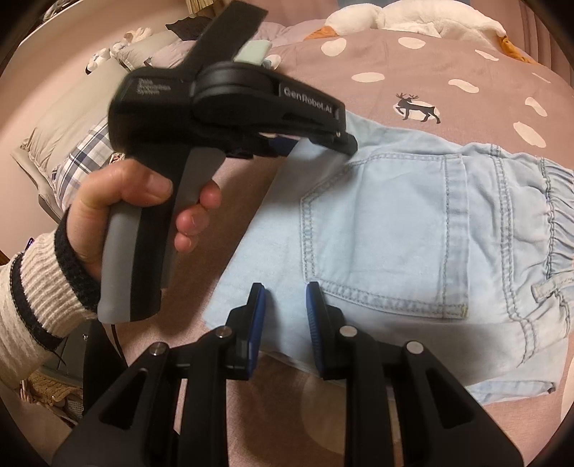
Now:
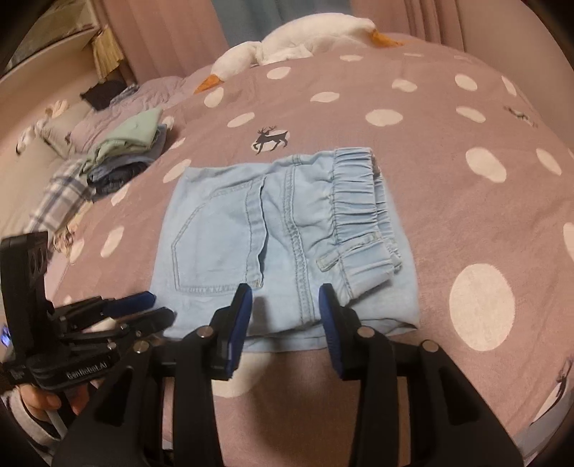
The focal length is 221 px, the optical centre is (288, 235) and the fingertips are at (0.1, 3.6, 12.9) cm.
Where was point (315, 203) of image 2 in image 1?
[539, 215]
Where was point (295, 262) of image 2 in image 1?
[503, 285]
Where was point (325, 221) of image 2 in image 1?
[545, 242]
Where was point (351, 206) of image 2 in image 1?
[564, 234]
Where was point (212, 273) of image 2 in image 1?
[389, 274]
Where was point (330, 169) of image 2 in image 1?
[545, 178]
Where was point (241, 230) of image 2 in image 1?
[435, 218]
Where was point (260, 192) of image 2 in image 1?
[466, 173]
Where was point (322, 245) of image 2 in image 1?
[537, 271]
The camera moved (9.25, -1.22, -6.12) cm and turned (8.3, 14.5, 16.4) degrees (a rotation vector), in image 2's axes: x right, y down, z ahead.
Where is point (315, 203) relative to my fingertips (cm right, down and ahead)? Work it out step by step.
Match in image 1: (539, 215)
Lens distortion: too large to triangulate
Depth ≈ 15.8 cm
Right of the camera = (x − centre x) × depth ÷ focal length = (315 − 288) × 15.8 ÷ 221 = 1.9 cm
Down from the camera = (y − centre y) × depth ÷ focal length = (203 − 235) × 15.8 ÷ 221 = -2.3 cm
From the fingertips = (right, down, depth) − fingertips = (1.9, -2.3, 15.8) − (0.1, 3.6, 12.9) = (1.8, -5.9, 2.9) cm
If I closed now, would that point be between the fingertips? no
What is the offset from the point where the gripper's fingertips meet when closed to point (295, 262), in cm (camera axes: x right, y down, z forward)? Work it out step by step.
Match in image 1: (503, 285)
Lens distortion: too large to triangulate
Depth ≈ 15.1 cm
Right of the camera = (x − centre x) × depth ÷ focal length = (295 − 288) × 15.1 ÷ 221 = 0.5 cm
Down from the camera = (y − centre y) × depth ÷ focal length = (262 − 235) × 15.1 ÷ 221 = 1.8 cm
From the fingertips = (right, down, depth) − fingertips = (0.5, 1.8, 15.1) − (0.1, 3.6, 12.9) = (0.4, -1.8, 2.2) cm
If I closed now, would that point be between the fingertips? no
